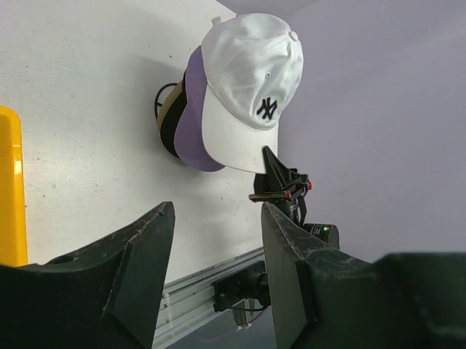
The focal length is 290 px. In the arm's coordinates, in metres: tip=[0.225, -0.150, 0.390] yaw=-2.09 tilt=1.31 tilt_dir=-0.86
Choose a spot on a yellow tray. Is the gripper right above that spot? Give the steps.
Yellow tray: at (13, 251)
Spot straight below the gripper: (23, 232)
Offset right in the image ~ -0.005 m
Offset up in the image ~ -0.021 m
Image right, in the arm's axes = (cos(yaw), sin(yaw)) = (cos(-2.09), sin(-2.09)) = (-0.496, -0.868)
Image up, in the arm's axes = (-sin(yaw), cos(yaw)) = (0.868, -0.496)
Move = offset right * image right + offset up * image up = -0.005 * (-0.496, -0.868) + (-0.021) * (0.868, -0.496) = (-0.016, 0.015) m
Target = tip + move = (0.225, -0.150) + (-0.016, 0.015) = (0.209, -0.135) m
Length of the move = sqrt((-0.016)**2 + 0.015**2) = 0.022 m
Lined up (within 0.02 m)? 0.022 >= 0.02, so no
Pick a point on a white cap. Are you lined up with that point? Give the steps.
White cap: at (251, 51)
Spot straight below the gripper: (23, 232)
Offset right in the image ~ 0.189 m
Offset up in the image ~ 0.269 m
Image right, in the arm's axes = (cos(yaw), sin(yaw)) = (cos(-2.09), sin(-2.09)) = (-0.496, -0.868)
Image up, in the arm's axes = (-sin(yaw), cos(yaw)) = (0.868, -0.496)
Move = offset right * image right + offset up * image up = 0.189 * (-0.496, -0.868) + 0.269 * (0.868, -0.496) = (0.140, -0.297) m
Target = tip + move = (0.225, -0.150) + (0.140, -0.297) = (0.365, -0.447) m
Length of the move = sqrt(0.140**2 + (-0.297)**2) = 0.328 m
Lined up (within 0.02 m)? 0.328 >= 0.02, so no
